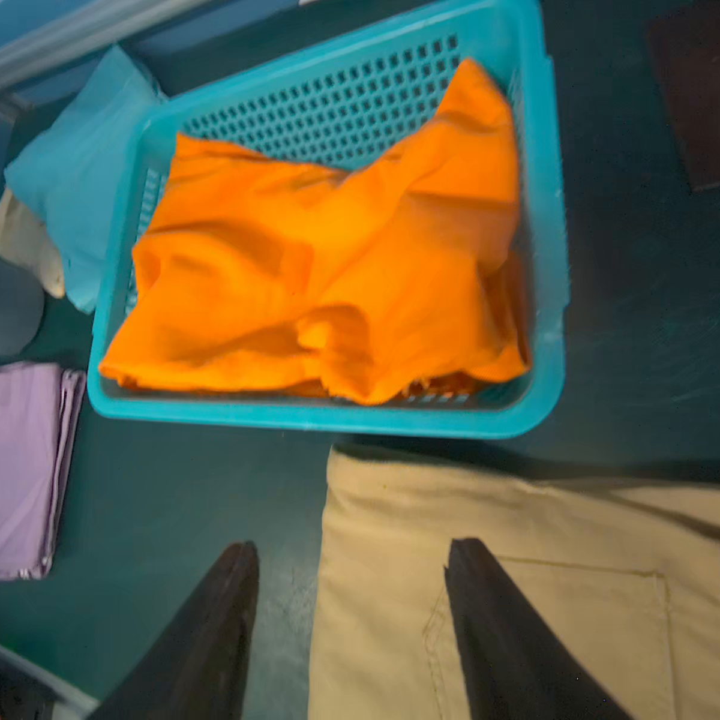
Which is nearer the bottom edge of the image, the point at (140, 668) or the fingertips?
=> The point at (140, 668).
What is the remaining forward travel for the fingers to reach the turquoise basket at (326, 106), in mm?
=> Around 323 millimeters.
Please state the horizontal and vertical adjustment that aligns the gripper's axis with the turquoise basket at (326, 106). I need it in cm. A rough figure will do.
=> Left by 2 centimeters, up by 11 centimeters.
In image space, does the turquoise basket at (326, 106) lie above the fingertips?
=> Yes.
